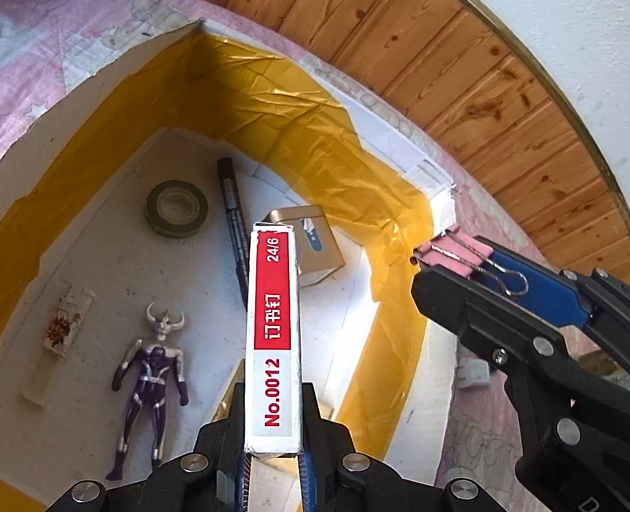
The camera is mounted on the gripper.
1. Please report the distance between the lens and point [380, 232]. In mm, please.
315 millimetres
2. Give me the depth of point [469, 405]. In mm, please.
341 millimetres
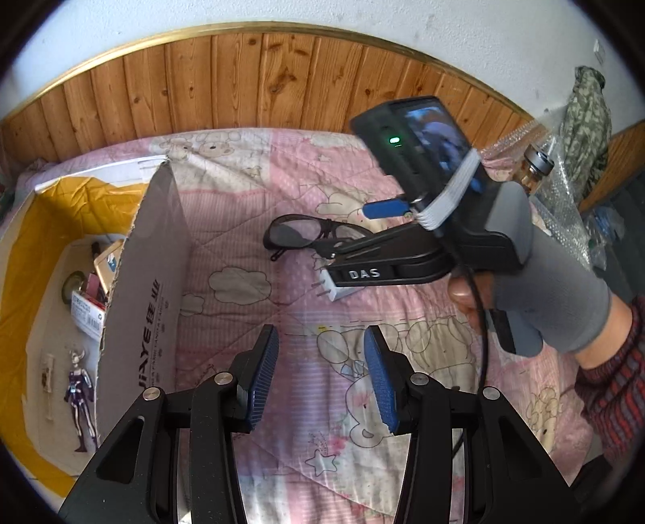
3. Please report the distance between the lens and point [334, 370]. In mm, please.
218 millimetres
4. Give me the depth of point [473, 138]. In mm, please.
504 millimetres
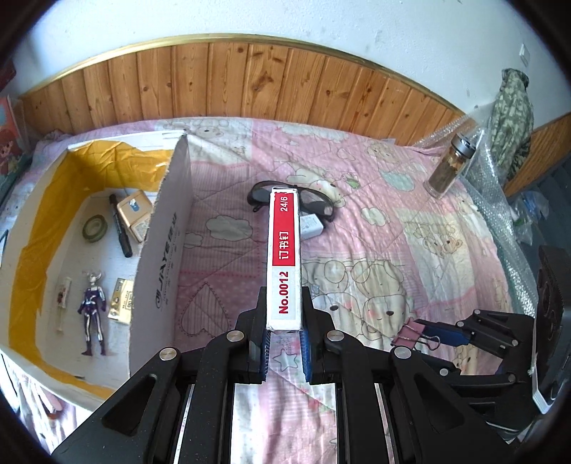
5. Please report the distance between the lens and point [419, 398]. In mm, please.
42 millimetres
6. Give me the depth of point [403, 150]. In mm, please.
595 millimetres
